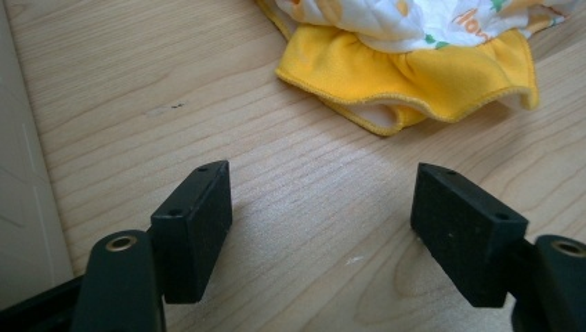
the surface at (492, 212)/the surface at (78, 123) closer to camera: the surface at (492, 212)
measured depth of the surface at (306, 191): 112 millimetres
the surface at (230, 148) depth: 120 millimetres
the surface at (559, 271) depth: 53 millimetres
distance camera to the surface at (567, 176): 115 millimetres
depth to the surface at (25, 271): 75 millimetres
